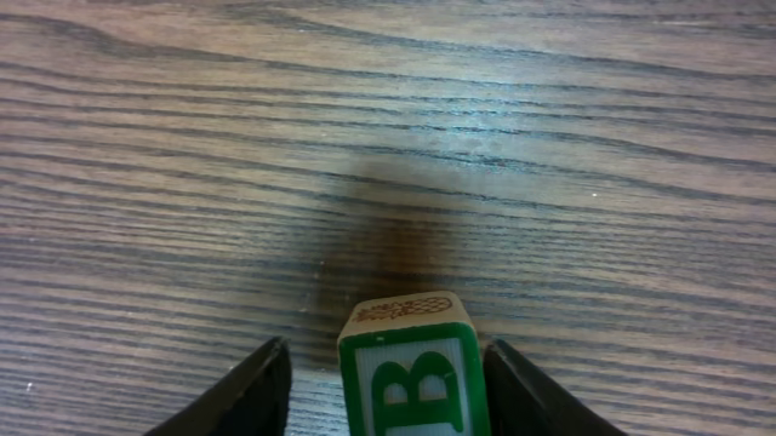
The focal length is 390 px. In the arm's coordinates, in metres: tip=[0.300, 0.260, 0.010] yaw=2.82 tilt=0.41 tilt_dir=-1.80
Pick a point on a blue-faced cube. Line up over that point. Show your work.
Blue-faced cube: at (414, 380)
Spot straight below the gripper: (383, 360)
Offset right in the image ≈ 0.007 m
Offset up in the image ≈ 0.002 m
Image right, in the arm's axes = (cos(yaw), sin(yaw)) = (cos(2.82), sin(2.82)) = (-0.949, 0.316)
Image up, in the arm's axes = (-sin(yaw), cos(yaw)) = (-0.316, -0.949)
Move = offset right × image right + offset up × image up = 0.007 × (-0.949, 0.316) + 0.002 × (-0.316, -0.949) = (-0.007, 0.000) m
New position = tip + move = (0.300, 0.260) + (-0.007, 0.000) = (0.293, 0.260) m
Length of the move = √((-0.007)² + 0.000²) = 0.007 m
Already lined up (within 0.02 m)? 0.007 < 0.02, so yes
